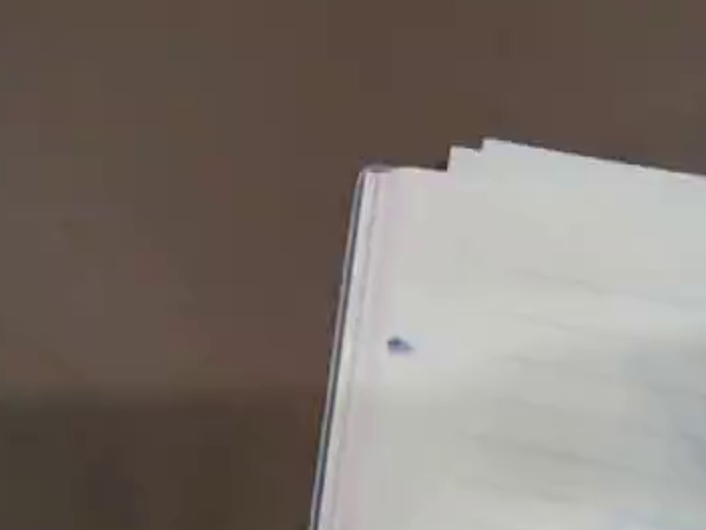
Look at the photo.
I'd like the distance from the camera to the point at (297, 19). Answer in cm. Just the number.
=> 16.2
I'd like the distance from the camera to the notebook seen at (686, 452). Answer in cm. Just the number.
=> 13.5
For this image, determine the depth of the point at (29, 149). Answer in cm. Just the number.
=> 17.0
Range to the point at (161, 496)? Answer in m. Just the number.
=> 0.158
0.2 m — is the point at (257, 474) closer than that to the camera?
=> yes
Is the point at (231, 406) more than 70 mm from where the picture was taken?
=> yes
